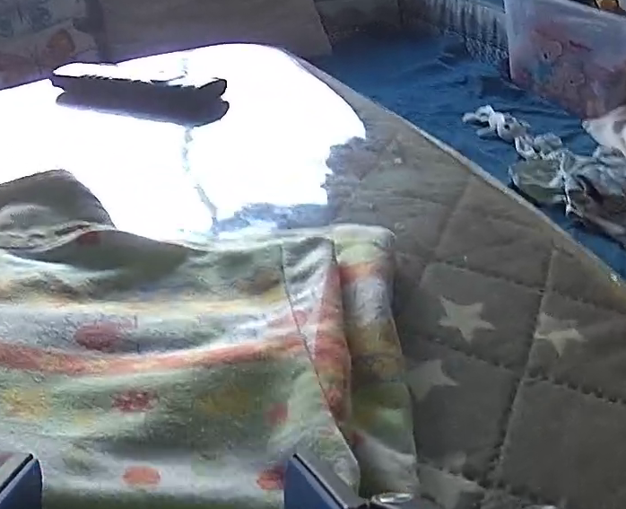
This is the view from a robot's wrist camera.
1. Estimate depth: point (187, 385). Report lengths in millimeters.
192 millimeters
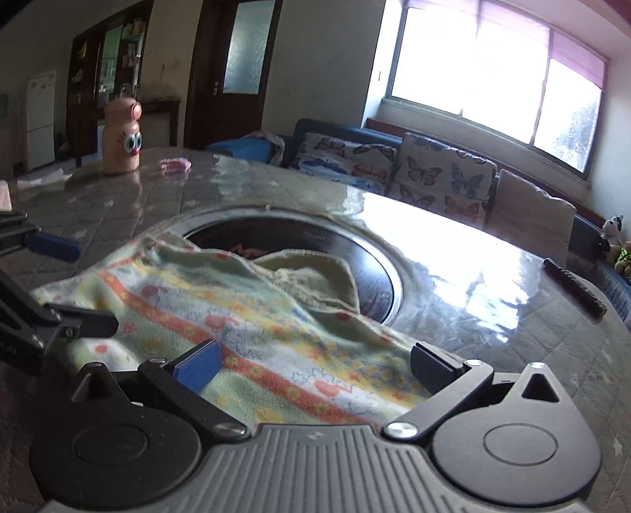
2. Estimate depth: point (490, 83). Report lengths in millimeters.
1851 millimeters
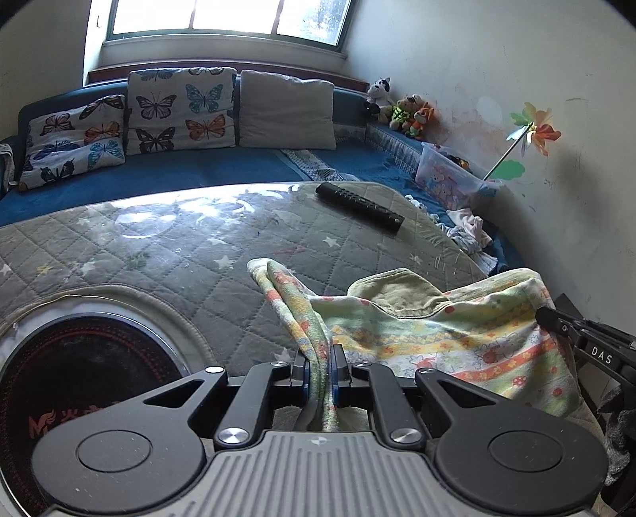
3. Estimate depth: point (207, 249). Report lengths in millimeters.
353 millimeters
